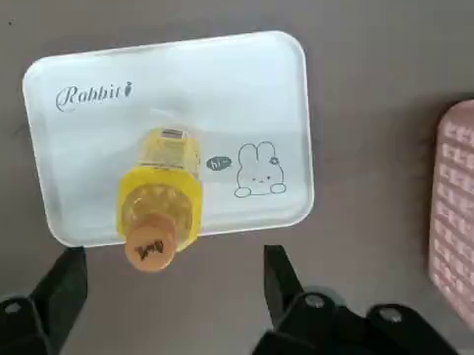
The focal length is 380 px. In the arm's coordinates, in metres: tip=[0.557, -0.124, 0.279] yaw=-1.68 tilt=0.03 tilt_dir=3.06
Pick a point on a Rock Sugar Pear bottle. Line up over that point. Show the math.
Rock Sugar Pear bottle: at (161, 200)
Spot straight below the gripper: (187, 169)
Offset right in the image ≈ -0.015 m
Offset up in the image ≈ -0.009 m
Image right, in the arm's axes = (cos(yaw), sin(yaw)) = (cos(-1.68), sin(-1.68)) = (-0.109, -0.994)
Image up, in the arm's axes = (-sin(yaw), cos(yaw)) = (0.994, -0.109)
Move = offset right × image right + offset up × image up = -0.015 × (-0.109, -0.994) + (-0.009) × (0.994, -0.109) = (-0.007, 0.016) m
New position = tip + move = (0.557, -0.124) + (-0.007, 0.016) = (0.550, -0.108) m
Length of the move = √((-0.007)² + 0.016²) = 0.017 m
Lined up before the move (within 0.02 m)? 0.017 < 0.02, so yes
